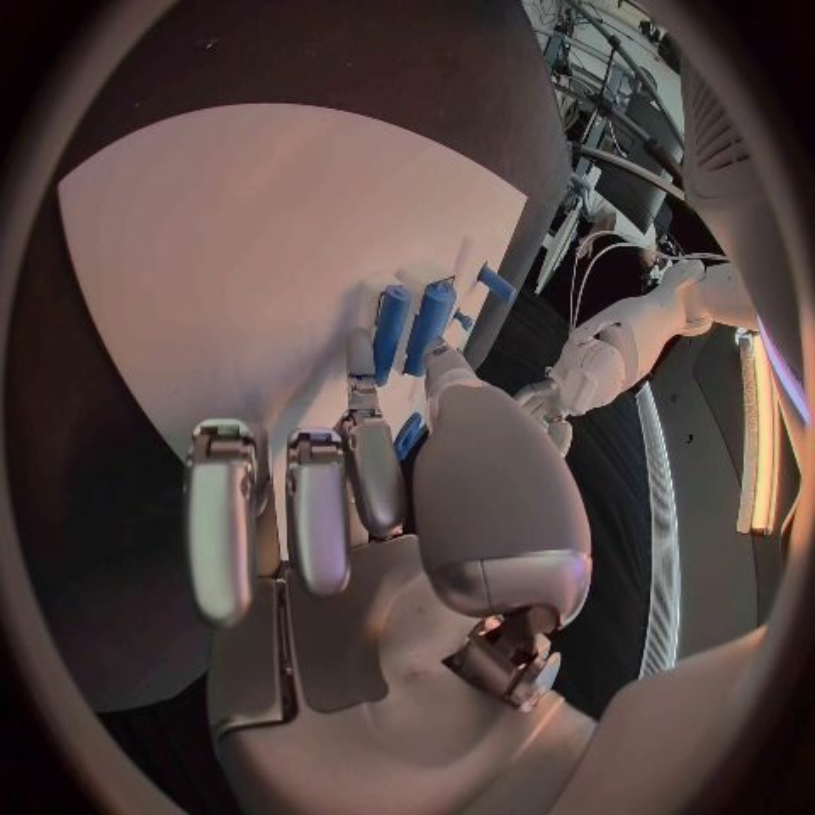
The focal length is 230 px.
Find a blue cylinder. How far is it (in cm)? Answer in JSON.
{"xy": [432, 321], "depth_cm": 15.0}
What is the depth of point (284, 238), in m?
0.072
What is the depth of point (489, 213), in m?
0.189
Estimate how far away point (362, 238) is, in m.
0.101
